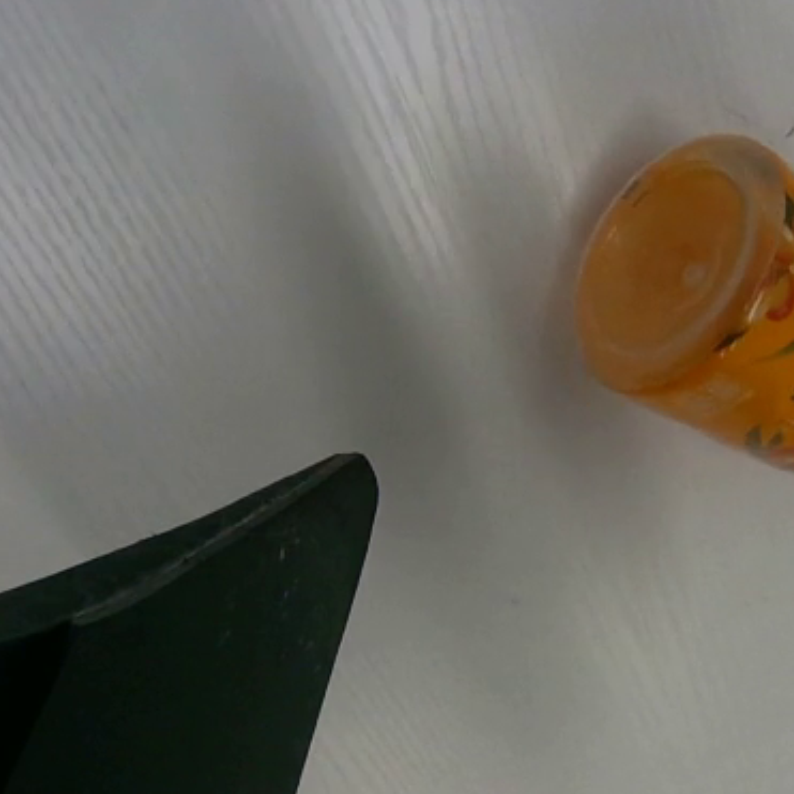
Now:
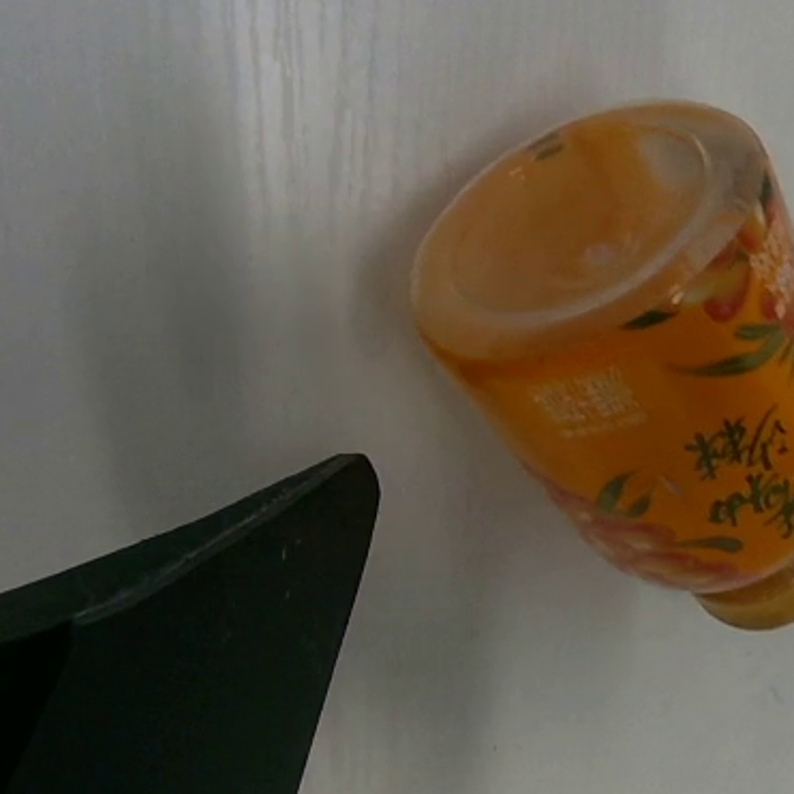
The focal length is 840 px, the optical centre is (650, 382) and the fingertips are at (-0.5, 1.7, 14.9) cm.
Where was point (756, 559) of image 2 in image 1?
out of view
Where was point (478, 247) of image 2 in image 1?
[610, 299]
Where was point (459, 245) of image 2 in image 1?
[595, 301]
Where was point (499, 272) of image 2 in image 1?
[629, 315]
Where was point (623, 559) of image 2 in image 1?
[784, 469]
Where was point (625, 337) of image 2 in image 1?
[719, 355]
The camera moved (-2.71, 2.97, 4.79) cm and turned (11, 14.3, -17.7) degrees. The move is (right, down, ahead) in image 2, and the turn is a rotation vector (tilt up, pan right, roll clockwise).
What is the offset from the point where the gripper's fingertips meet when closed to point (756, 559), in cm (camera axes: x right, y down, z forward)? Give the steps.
Match in image 1: out of view, so can't triangulate
Estimated depth ~ 15.4 cm
Right of the camera = (x - centre x) * depth / focal length = (756 - 650) * 15.4 / 840 = 1.9 cm
Down from the camera = (y - centre y) * depth / focal length = (559 - 382) * 15.4 / 840 = 3.2 cm
From the fingertips = (right, down, depth) - fingertips = (1.9, 3.2, 15.4) - (-0.5, 1.7, 14.9) = (2.4, 1.5, 0.5) cm
Between the fingers? maybe
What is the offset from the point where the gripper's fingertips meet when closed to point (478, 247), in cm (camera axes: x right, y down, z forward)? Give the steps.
Match in image 1: (610, 299)
Lens distortion: small
Corrected for the turn = (610, 299) rotated by (-11, -14.3, 17.7) degrees = (399, 417)
Disparity in y = 417 - 247 = 170 px
Pixels from centre = 417 - 382 = 35 px
Depth = (focal length * move down - pixels from centre * move ahead) / disparity = (840 * 2.97 - 35 * 4.79) / 170 = (2494.8 - 167.65) / 170 = 2327.15 / 170 = 13.7 cm
Right of the camera = (x - centre x) * depth / focal length = (478 - 650) * 13.7 / 840 = -2.8 cm
Down from the camera = (y - centre y) * depth / focal length = (247 - 382) * 13.7 / 840 = -2.2 cm
From the fingertips = (right, down, depth) - fingertips = (-2.8, -2.2, 13.7) - (-0.5, 1.7, 14.9) = (-2.3, -3.9, -1.2) cm
Between the fingers? no
